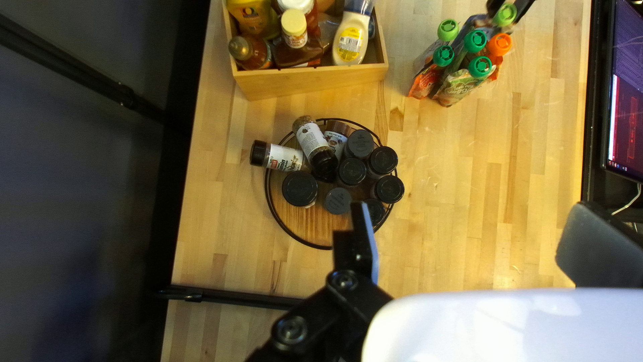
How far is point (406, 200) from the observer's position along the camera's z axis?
679mm

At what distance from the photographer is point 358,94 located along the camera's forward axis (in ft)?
2.282

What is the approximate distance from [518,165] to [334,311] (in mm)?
701

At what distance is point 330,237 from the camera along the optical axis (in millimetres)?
658

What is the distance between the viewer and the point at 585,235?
0.135 metres

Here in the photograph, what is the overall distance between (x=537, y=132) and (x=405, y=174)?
27.2cm

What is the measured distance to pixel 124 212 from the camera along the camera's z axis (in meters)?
0.744

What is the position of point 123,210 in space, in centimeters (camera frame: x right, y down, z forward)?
(-41.4, 4.5, 74.0)

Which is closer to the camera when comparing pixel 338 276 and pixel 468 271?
pixel 338 276

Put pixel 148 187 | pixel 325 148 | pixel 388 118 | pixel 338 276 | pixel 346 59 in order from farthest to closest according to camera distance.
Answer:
pixel 148 187
pixel 388 118
pixel 346 59
pixel 325 148
pixel 338 276

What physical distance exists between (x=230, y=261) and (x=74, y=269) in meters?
0.265

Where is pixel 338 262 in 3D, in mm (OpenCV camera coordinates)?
(6, 25, 119)

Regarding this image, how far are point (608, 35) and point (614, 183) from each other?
0.292 m

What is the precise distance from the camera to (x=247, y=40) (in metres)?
0.538

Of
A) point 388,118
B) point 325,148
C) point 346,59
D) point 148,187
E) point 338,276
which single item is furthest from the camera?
point 148,187

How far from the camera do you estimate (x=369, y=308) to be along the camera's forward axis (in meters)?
0.094

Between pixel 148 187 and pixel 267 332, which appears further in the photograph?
pixel 148 187

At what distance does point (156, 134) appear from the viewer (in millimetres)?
846

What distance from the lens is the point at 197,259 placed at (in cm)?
67.4

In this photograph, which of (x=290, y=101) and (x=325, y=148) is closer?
(x=325, y=148)

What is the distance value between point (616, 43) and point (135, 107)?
97.9 centimetres

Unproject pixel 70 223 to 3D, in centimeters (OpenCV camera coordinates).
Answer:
(-42.7, 5.9, 60.1)

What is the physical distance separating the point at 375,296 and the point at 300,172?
44.1cm
